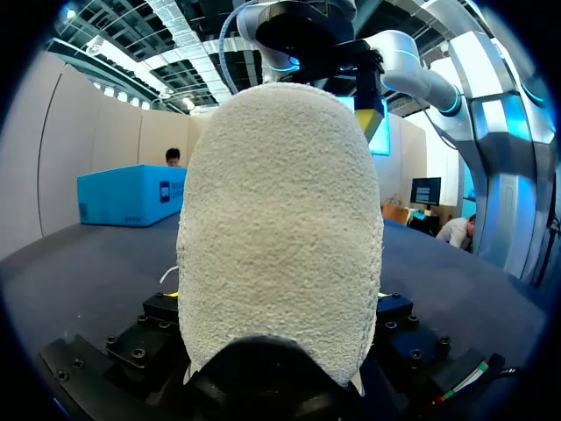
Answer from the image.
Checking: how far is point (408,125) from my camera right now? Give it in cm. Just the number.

204.0

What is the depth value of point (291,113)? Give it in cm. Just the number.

4.5

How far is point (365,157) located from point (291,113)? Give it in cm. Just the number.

2.5

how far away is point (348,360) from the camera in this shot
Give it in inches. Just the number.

1.5

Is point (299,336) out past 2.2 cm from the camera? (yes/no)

yes

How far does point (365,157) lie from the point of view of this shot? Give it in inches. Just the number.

2.0

